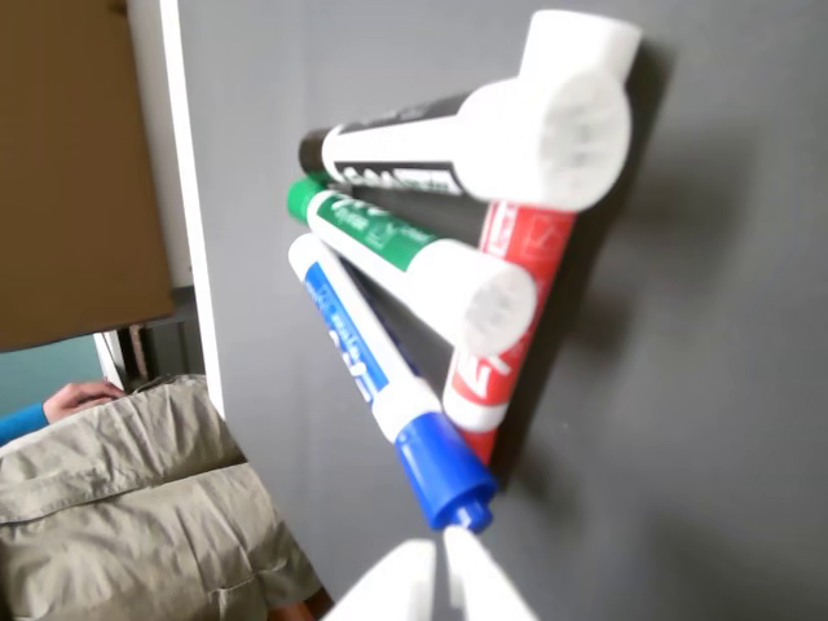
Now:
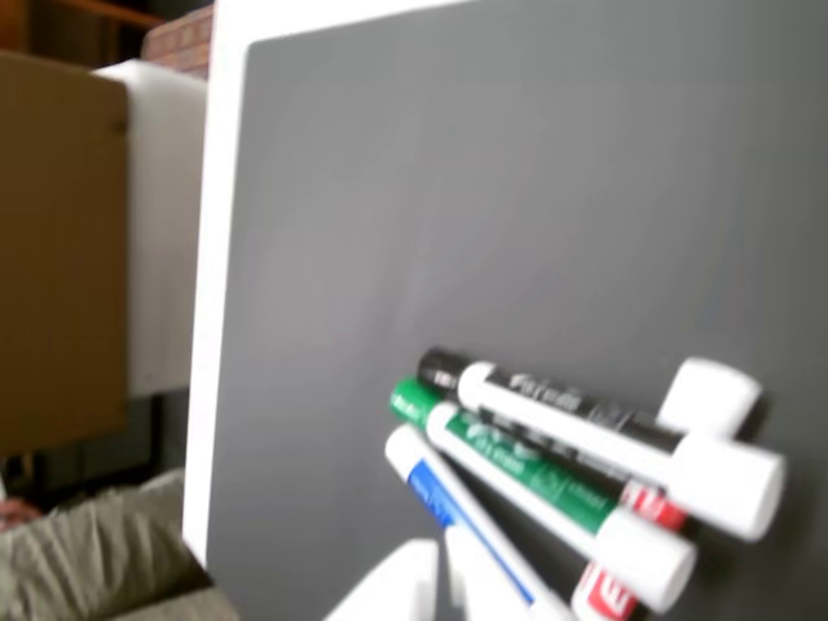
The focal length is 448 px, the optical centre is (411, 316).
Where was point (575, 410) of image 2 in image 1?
[393, 120]
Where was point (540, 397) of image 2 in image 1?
[370, 124]
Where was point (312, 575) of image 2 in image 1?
[287, 416]
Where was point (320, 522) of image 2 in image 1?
[284, 364]
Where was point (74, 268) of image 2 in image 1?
[99, 152]
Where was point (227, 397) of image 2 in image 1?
[215, 257]
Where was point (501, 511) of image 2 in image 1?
[397, 313]
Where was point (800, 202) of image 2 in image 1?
out of view
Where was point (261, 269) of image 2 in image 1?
[212, 102]
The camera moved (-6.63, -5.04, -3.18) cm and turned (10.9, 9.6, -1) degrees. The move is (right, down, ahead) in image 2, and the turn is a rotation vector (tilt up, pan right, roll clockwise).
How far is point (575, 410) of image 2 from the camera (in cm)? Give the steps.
In image 1: (393, 120)
Lens distortion: small
With the camera's turn undone = (393, 120) rotated by (-10.9, -9.6, 1) degrees = (322, 211)
Shift in x = 322 − 575 = -253 px
Pixels from centre = 322 − 411 = -89 px
Depth = (focal length × move right − pixels from centre × move ahead) / shift = (448 × (-6.63) − (-89) × (-3.18)) / (-253) = (-2970.24 − 283.02) / (-253) = -3253.26 / (-253) = 12.9 cm
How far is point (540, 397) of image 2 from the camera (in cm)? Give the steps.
In image 1: (370, 124)
Lens distortion: small
With the camera's turn undone = (370, 124) rotated by (-10.9, -9.6, 1) degrees = (300, 213)
Shift in x = 300 − 540 = -240 px
Pixels from centre = 300 − 411 = -111 px
Depth = (focal length × move right − pixels from centre × move ahead) / shift = (448 × (-6.63) − (-111) × (-3.18)) / (-240) = (-2970.24 − 352.98) / (-240) = -3323.22 / (-240) = 13.8 cm
